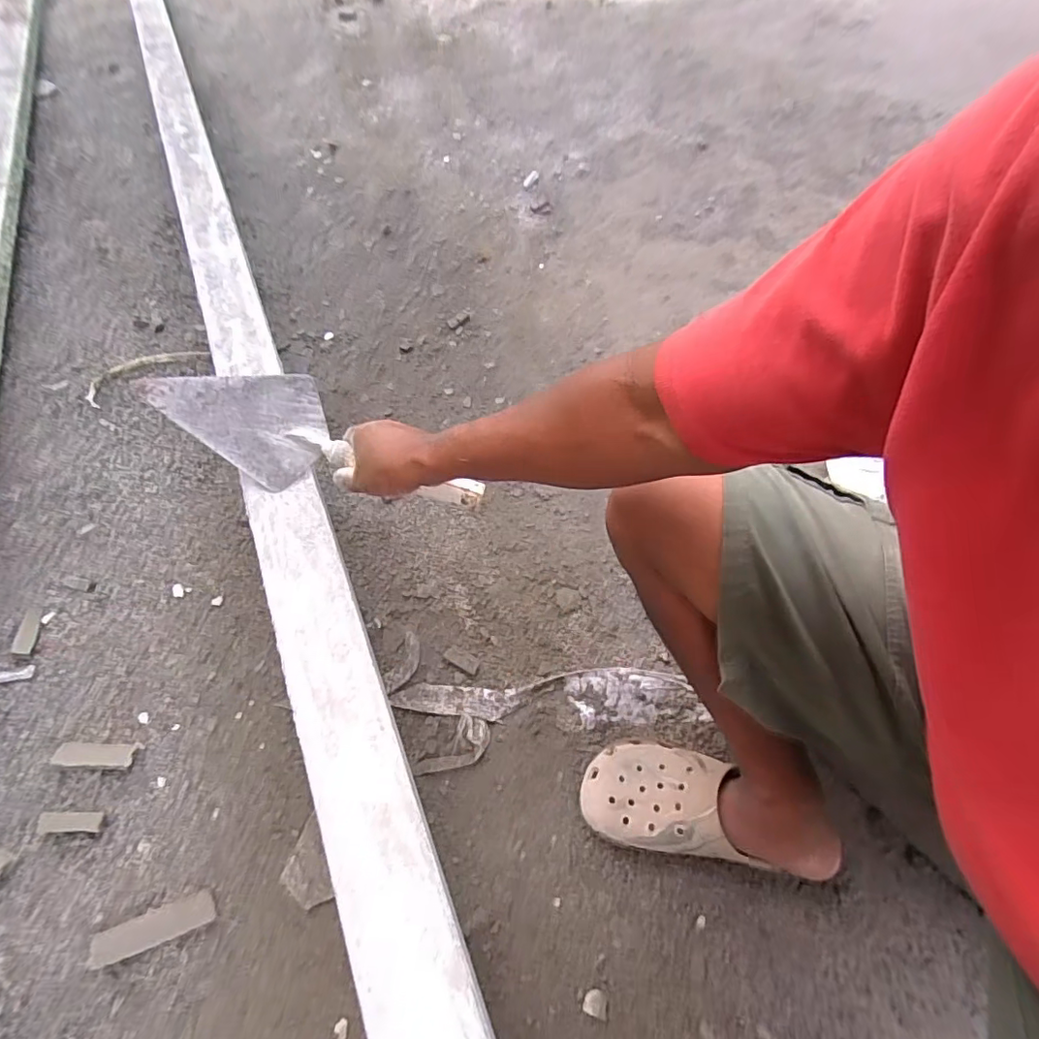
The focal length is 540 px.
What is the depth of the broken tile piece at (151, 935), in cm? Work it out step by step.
Edge pixels: (87, 959), (215, 903)
True size ≈ 13.7 cm
Size in the image = √((215 − 87)² + (959 − 903)²) = 140 px
Distance from the camera = focal length × true size ÷ size in the image = 540 × 13.7 ÷ 140 = 52.8 cm
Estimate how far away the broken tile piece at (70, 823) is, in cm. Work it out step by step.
Edge pixels: (37, 823), (103, 823)
True size ≈ 7.1 cm
Size in the image = 103 − 37 = 66 px
Distance from the camera = focal length × true size ÷ size in the image = 540 × 7.1 ÷ 66 = 58.1 cm
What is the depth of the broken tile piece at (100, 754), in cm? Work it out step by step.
Edge pixels: (52, 755), (134, 758)
True size ≈ 9.3 cm
Size in the image = √((134 − 52)² + (758 − 755)²) = 82 px
Distance from the camera = focal length × true size ÷ size in the image = 540 × 9.3 ÷ 82 = 61.2 cm
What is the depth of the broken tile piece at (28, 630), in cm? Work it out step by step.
Edge pixels: (35, 609), (19, 658)
True size ≈ 6.4 cm
Size in the image = √((35 − 19)² + (658 − 609)²) = 52 px
Distance from the camera = focal length × true size ÷ size in the image = 540 × 6.4 ÷ 52 = 66.5 cm
